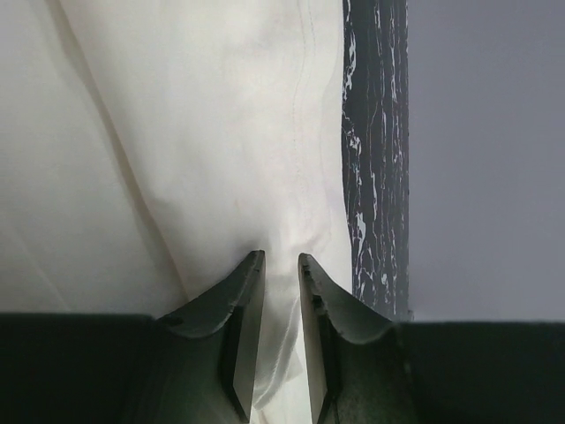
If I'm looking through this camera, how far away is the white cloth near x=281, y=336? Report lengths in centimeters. 15.8
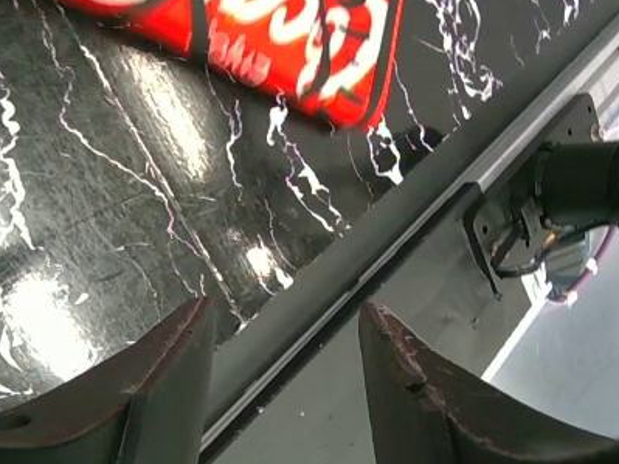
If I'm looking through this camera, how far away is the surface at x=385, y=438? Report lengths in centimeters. 11.9
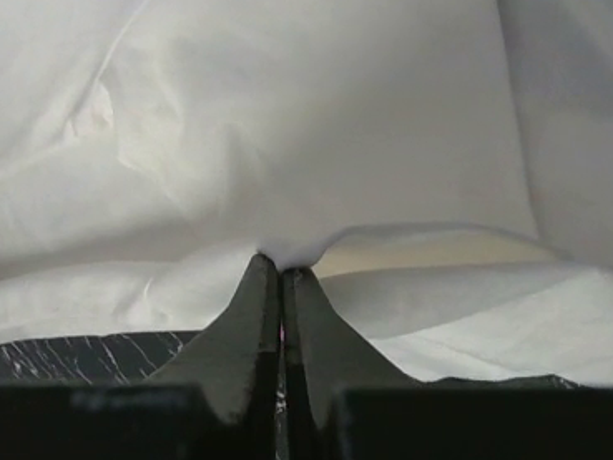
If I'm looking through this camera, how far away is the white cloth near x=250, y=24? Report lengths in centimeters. 25.6
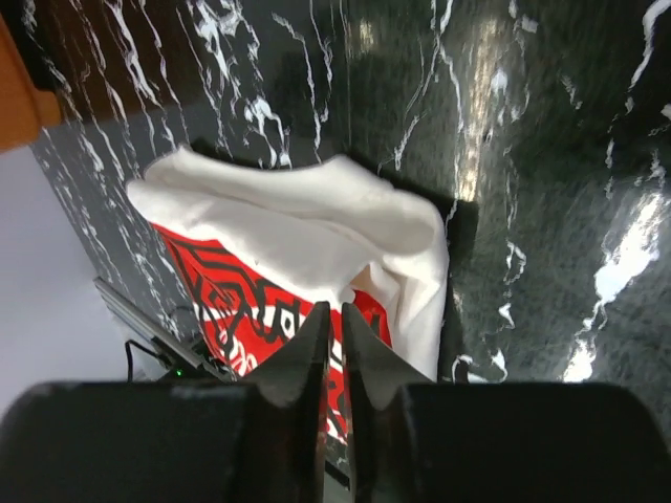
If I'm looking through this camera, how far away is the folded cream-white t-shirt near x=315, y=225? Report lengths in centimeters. 21.8
